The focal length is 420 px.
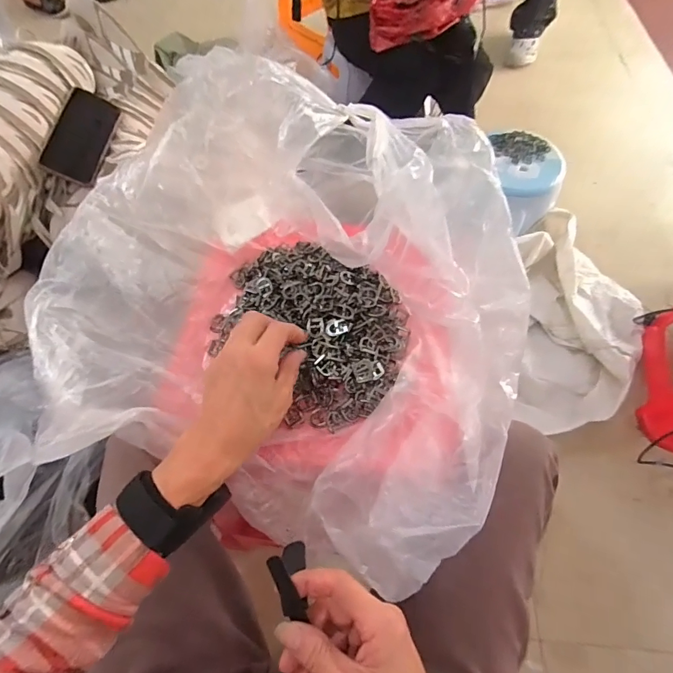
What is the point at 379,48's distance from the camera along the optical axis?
3.114ft

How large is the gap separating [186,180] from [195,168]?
0.052 feet

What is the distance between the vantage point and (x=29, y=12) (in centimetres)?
197.0

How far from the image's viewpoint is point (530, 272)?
41.67 inches

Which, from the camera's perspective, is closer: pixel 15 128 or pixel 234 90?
pixel 234 90

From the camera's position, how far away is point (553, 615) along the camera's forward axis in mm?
746

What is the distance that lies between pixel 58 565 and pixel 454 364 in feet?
1.062

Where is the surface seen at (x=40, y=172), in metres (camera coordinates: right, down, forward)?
(-0.468, -0.260, 0.672)

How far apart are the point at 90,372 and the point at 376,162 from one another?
0.307 meters

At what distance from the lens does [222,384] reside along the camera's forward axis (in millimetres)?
330

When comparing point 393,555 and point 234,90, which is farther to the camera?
point 234,90

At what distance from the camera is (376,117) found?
0.403m

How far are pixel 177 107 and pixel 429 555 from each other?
47.2 centimetres

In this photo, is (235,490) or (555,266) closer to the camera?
(235,490)

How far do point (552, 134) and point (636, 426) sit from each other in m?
0.917

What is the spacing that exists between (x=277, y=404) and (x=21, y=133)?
24.95 inches

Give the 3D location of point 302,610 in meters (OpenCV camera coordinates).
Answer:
(-0.022, 0.179, 0.277)

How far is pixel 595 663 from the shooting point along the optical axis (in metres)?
0.721

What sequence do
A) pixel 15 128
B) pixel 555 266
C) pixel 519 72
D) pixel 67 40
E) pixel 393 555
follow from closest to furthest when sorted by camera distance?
pixel 393 555 < pixel 15 128 < pixel 67 40 < pixel 555 266 < pixel 519 72

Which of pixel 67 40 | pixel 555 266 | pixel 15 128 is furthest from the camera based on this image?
pixel 555 266

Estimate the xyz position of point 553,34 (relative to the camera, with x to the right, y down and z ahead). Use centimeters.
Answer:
(81.5, -113.6, 159.6)

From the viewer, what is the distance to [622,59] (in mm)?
1501

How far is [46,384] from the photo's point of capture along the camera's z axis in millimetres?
318
